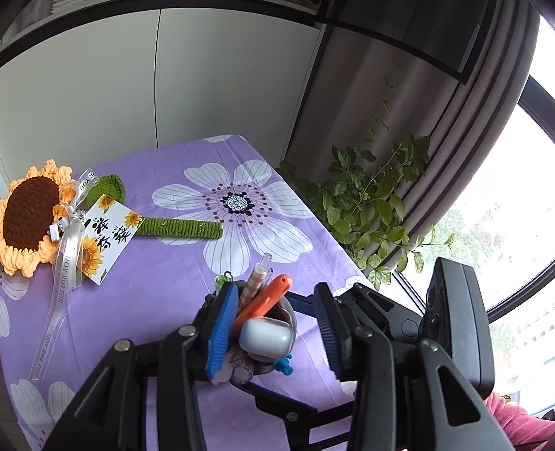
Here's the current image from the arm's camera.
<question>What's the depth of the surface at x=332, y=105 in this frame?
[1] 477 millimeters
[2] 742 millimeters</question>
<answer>2</answer>
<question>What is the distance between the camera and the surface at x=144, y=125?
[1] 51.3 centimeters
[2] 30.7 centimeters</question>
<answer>1</answer>
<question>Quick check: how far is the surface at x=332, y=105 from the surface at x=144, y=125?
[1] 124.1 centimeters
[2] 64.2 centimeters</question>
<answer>2</answer>
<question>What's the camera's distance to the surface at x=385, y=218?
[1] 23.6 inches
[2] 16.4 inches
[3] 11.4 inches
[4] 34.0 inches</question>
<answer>1</answer>
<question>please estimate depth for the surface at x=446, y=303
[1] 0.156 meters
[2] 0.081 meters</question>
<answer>2</answer>
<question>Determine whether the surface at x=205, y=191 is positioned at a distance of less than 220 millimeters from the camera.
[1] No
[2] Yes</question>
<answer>1</answer>
